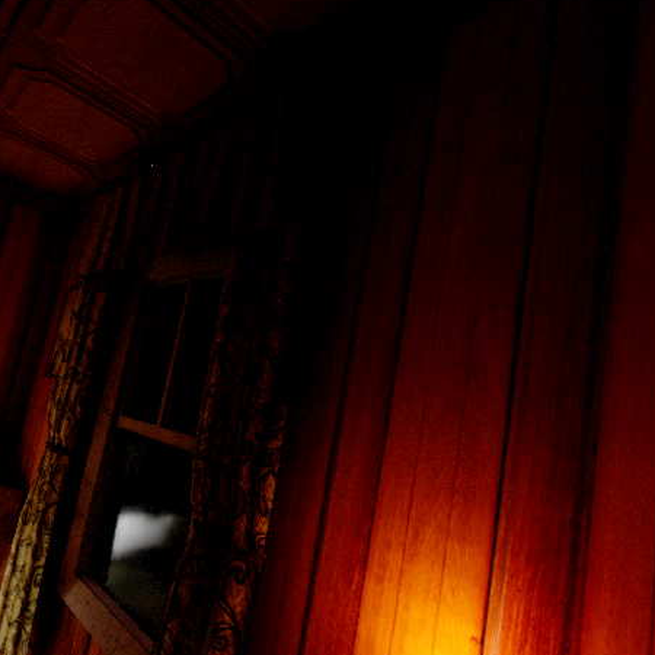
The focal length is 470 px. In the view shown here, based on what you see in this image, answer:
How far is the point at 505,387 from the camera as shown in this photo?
101cm

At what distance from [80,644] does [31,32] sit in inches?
101

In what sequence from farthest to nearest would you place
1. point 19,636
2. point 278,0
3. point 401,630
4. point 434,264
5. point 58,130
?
1. point 58,130
2. point 19,636
3. point 278,0
4. point 434,264
5. point 401,630

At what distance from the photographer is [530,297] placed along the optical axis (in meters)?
1.03

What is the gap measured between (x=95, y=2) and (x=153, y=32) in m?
0.21

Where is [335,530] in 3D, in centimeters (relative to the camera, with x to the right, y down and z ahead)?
(2, 53, 120)

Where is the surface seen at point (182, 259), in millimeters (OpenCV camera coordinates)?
(-662, -301, 2097)

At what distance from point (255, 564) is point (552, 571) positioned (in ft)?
2.37

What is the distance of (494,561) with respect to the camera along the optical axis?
929 mm

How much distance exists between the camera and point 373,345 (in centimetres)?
128

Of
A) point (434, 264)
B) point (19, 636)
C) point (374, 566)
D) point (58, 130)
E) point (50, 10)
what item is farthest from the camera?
point (58, 130)

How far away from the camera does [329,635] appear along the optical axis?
3.69 feet

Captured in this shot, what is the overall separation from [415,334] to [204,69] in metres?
1.48

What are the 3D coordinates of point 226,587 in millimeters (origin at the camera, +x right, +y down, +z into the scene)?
(-273, 698, 1198)

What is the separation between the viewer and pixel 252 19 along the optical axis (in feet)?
5.42

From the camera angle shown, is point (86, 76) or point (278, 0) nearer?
point (278, 0)

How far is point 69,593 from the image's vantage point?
202 centimetres

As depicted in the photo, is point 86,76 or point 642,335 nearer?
point 642,335

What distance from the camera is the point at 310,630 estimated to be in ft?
3.81

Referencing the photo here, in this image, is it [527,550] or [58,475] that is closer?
[527,550]

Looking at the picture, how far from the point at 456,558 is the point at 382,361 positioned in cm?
49

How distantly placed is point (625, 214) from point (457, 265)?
35 centimetres

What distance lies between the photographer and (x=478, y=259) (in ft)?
3.74
